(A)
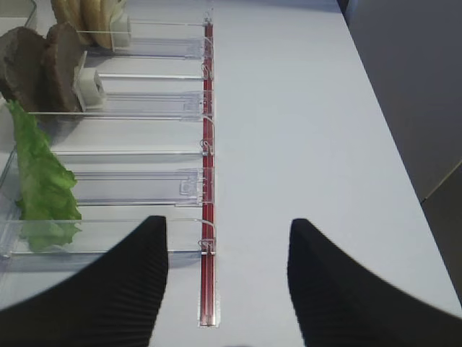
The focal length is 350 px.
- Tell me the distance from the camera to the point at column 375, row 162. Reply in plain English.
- 36.7 cm, roughly.
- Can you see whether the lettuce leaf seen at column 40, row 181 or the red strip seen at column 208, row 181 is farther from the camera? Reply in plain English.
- The red strip, by depth.
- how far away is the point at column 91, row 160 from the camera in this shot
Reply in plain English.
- About 34.8 cm.
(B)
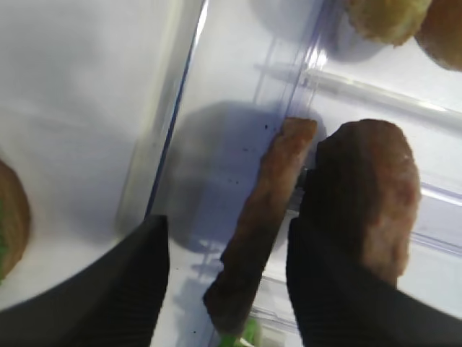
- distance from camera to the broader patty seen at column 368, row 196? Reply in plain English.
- Depth: 11.4 cm.
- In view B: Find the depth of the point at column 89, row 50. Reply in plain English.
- That's 18.7 cm.
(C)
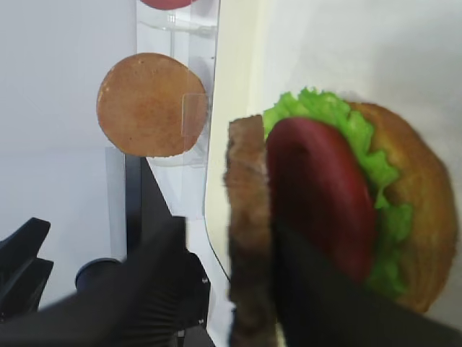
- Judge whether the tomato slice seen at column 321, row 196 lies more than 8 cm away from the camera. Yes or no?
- Yes.
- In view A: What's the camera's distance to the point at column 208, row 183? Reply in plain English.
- Roughly 33.9 cm.
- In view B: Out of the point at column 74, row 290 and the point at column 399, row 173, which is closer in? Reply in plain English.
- Pretty sure it's the point at column 74, row 290.
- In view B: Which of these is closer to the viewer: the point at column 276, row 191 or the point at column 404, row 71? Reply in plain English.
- I'd say the point at column 276, row 191.
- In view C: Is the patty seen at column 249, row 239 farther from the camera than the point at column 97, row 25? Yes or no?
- No.
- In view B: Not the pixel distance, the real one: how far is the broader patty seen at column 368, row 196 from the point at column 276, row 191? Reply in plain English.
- 3.0 cm
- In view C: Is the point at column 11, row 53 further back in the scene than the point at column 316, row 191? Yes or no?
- Yes.
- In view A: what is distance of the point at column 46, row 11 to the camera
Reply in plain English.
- Around 48.8 cm.
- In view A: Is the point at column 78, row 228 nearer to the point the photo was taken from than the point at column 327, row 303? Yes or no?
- No.
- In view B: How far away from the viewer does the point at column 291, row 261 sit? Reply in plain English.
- Its depth is about 11.6 cm.
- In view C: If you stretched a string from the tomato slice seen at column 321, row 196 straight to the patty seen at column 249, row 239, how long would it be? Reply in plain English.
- Just about 4.4 cm.
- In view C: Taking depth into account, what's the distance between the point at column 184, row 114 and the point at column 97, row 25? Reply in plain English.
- Just about 48.3 cm.
